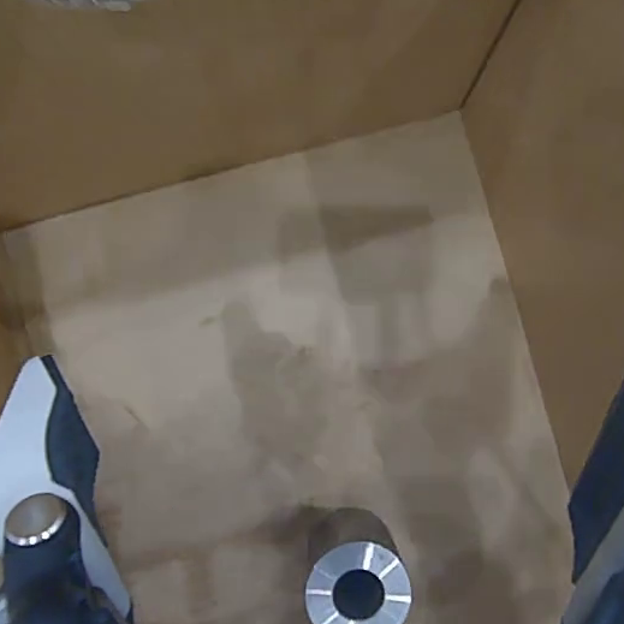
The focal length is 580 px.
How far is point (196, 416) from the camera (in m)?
0.25
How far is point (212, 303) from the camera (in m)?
0.25
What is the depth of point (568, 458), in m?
0.24
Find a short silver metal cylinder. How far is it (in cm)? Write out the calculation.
Position in the image: (356, 587)
Endpoints: (307, 579), (409, 579)
Apparent size = 409 - 307 = 102 px
Physical size ≈ 3.5 cm
Distance from the camera = focal length · physical size / apparent size = 580 · 3.5 / 102 = 19.9 cm
